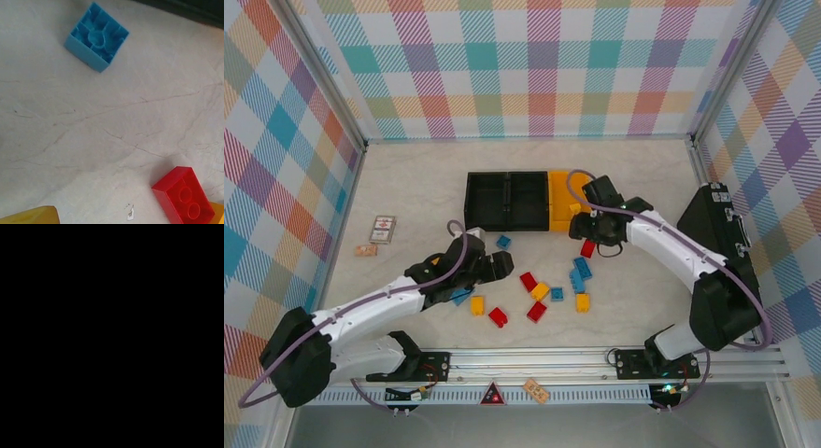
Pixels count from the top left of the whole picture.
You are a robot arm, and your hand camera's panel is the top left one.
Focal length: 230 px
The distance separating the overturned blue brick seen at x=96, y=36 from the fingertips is 13.1 cm.
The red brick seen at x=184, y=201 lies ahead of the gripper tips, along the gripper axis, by 7.1 cm.
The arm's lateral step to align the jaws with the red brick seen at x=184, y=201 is 2.9 cm to the right.
